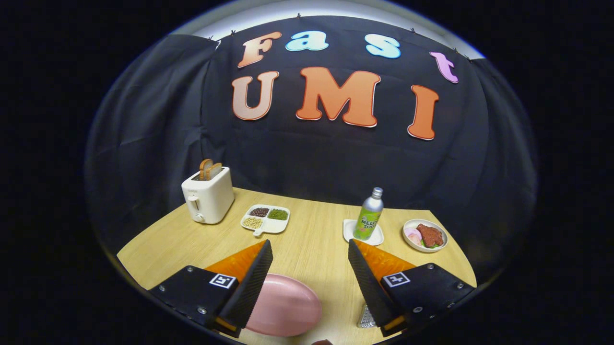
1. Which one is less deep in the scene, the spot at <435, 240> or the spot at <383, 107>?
The spot at <435, 240>
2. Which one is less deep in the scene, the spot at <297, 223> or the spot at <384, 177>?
The spot at <297, 223>
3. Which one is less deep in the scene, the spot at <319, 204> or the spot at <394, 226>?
The spot at <394, 226>
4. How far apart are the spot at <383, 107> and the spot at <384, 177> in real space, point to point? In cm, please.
About 37.1 cm
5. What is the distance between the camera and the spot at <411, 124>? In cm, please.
About 56.0 cm
